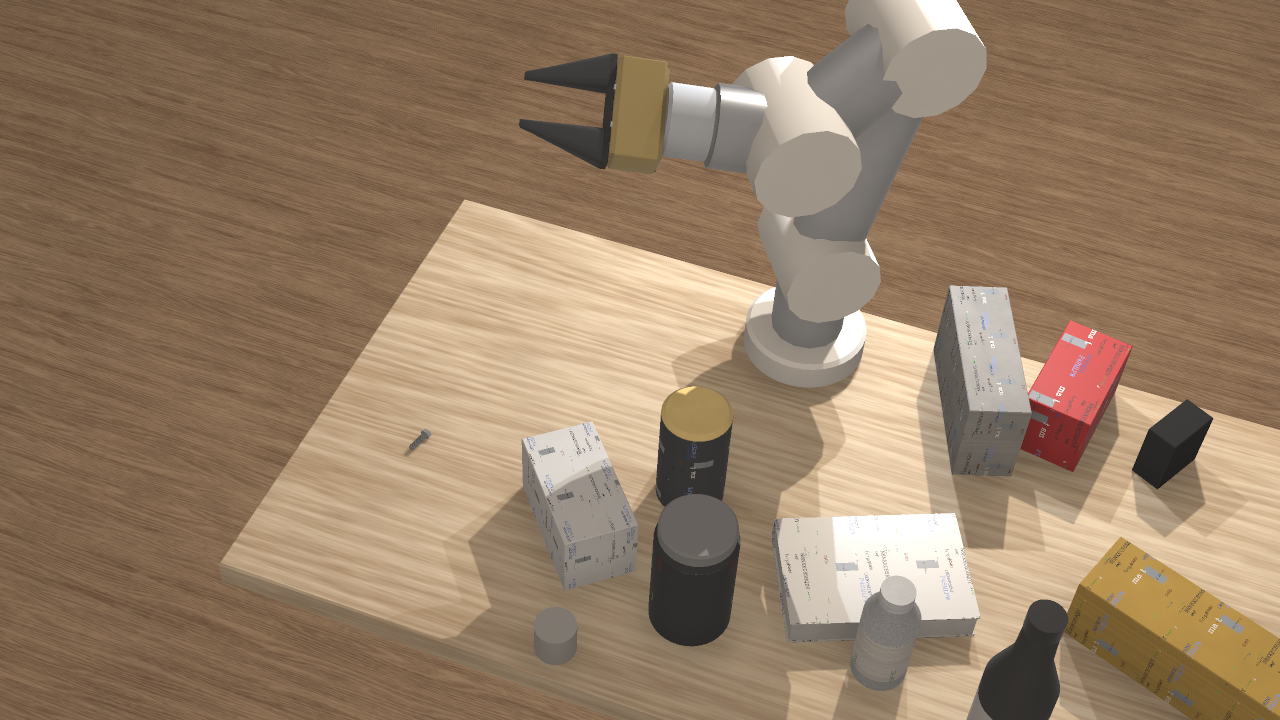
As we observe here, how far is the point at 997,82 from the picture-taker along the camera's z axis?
10.165 feet

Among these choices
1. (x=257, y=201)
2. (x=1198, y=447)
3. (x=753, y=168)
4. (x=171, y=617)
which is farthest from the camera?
(x=257, y=201)

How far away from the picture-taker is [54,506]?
7.688 ft

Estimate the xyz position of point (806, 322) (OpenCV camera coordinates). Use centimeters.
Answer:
(16.7, -3.8, 162.9)

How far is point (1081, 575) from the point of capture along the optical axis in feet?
4.98

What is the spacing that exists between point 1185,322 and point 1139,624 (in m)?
1.40

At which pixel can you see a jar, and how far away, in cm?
(693, 569), 136.3 cm

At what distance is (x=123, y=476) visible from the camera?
2.38 metres

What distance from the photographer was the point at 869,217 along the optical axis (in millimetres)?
1538

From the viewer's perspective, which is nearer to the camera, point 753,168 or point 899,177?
point 753,168

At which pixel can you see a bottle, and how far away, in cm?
[886, 635], 136.6 cm

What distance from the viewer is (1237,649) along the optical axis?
1.38 metres

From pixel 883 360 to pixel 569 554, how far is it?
0.44 meters

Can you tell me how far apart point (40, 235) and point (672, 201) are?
107.0cm

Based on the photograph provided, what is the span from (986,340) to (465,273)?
56.1 cm

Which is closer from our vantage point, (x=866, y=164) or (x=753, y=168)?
(x=753, y=168)

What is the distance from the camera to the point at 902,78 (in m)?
1.39

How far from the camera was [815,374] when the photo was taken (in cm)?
164.6

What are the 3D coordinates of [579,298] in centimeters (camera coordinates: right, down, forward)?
(-6.5, -6.6, 174.0)
